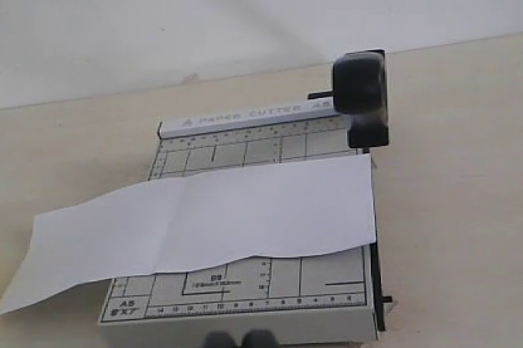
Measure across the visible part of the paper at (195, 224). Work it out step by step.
Actual size ≈ 27.7 cm
Opposite edges: (27, 256), (371, 192)
Apparent size = √((371 - 27)² + (256 - 192)²) = 350 px
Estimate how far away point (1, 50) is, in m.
0.709
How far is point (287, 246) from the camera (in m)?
0.414
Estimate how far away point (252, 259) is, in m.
0.415
